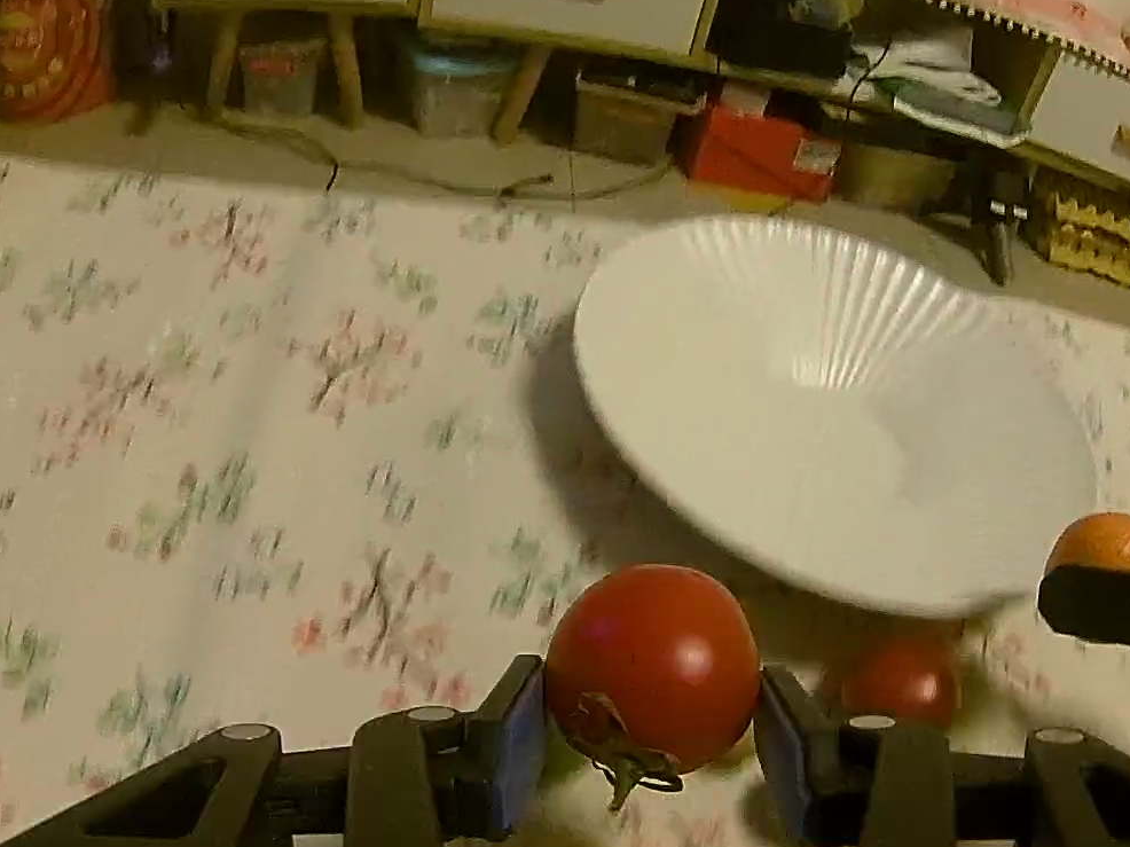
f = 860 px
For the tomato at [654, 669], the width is 3.7 cm.
